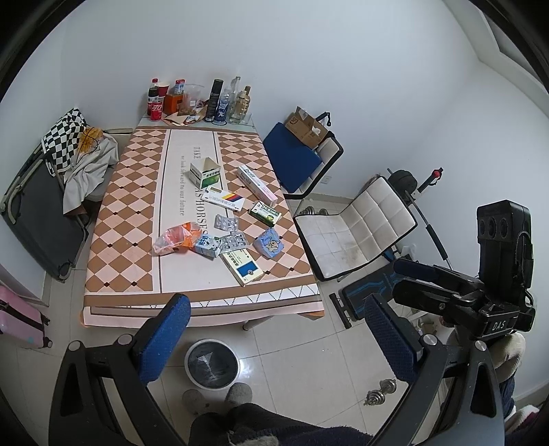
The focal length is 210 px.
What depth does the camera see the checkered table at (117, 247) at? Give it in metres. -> 0.464 m
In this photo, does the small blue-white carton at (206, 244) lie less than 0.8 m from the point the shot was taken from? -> yes
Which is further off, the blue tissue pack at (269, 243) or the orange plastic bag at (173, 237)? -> the blue tissue pack
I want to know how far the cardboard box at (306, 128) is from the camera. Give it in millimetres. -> 1149 mm
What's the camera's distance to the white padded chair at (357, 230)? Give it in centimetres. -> 131.9 cm
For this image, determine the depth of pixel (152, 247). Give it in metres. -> 0.512 m
